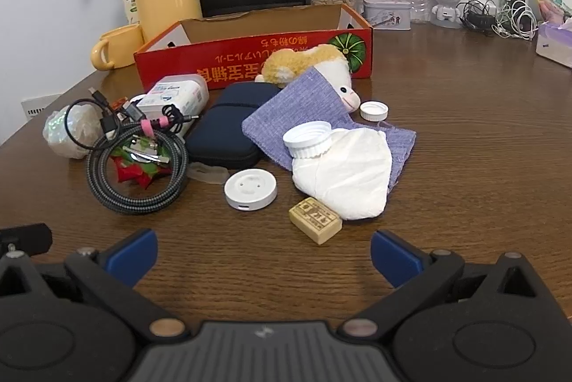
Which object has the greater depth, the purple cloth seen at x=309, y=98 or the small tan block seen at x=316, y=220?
Farther: the purple cloth
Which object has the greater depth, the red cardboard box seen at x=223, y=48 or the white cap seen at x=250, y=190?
Farther: the red cardboard box
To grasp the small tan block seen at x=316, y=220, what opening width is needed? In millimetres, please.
Somewhere near 23 millimetres.
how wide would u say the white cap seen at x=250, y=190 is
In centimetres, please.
Around 4.0 centimetres across.
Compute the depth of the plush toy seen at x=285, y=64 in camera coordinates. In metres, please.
Roughly 0.377 metres from the viewpoint.
